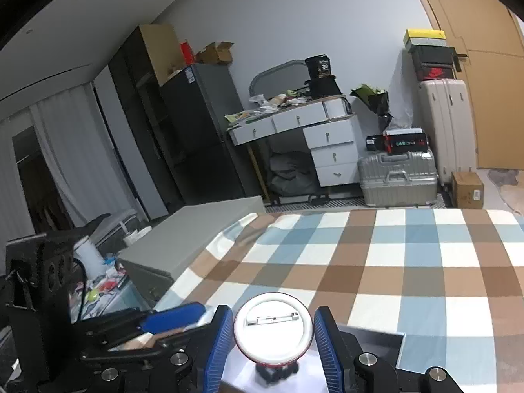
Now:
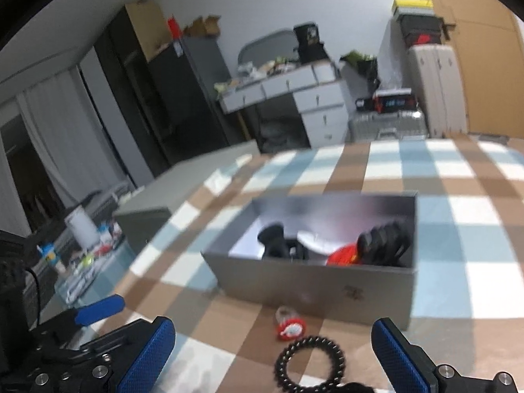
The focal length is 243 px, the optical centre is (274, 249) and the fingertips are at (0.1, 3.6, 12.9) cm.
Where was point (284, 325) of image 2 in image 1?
out of view
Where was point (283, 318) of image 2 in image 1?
out of view
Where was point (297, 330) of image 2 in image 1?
out of view
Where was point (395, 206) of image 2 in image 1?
[384, 340]
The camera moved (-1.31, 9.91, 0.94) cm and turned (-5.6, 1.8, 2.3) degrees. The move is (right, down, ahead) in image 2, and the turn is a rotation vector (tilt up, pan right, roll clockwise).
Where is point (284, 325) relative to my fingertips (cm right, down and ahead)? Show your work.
Same point in image 1: out of view, so can't triangulate
Depth: about 18.3 cm
Right of the camera: about 0.8 cm
Down from the camera: about 5.9 cm
From the fingertips = (right, down, depth) - fingertips = (0.8, 5.9, 18.3) - (0.1, 3.6, 12.9) = (0.7, 2.3, 5.4) cm
Would the fingertips close on that exact spot? no
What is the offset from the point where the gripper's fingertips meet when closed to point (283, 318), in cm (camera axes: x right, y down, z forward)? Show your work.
Same point in image 1: out of view, so can't triangulate
Depth: about 20.3 cm
Right of the camera = (x - centre x) * depth / focal length = (283 - 274) * 20.3 / 243 = 0.8 cm
Down from the camera = (y - centre y) * depth / focal length = (318 - 249) * 20.3 / 243 = 5.8 cm
From the fingertips = (right, down, depth) - fingertips = (0.8, 5.8, 20.3) - (0.1, 3.6, 12.9) = (0.7, 2.2, 7.4) cm
Would the fingertips close on that exact spot? no
